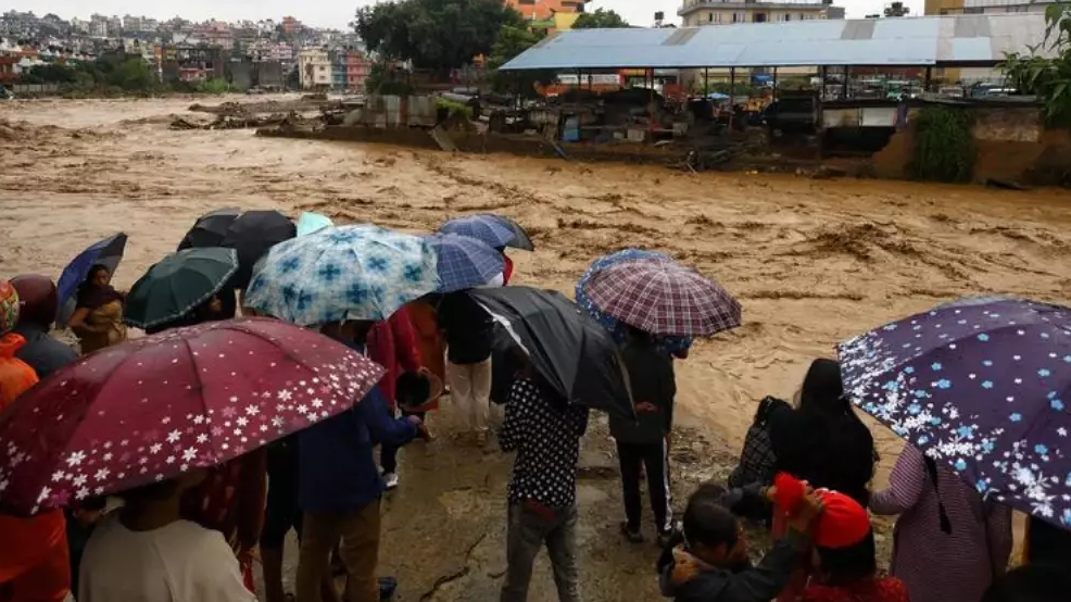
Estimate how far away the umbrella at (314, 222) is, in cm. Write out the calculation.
Endpoints: (296, 231), (333, 222)
True span ≈ 24.1 cm
Apparent span = sqrt((333 - 296)^2 + (231 - 222)^2) = 38 px
Focal length ≈ 770 px
Distance = focal length * true span / apparent span = 770 * 24.1 / 38 = 488.3 cm
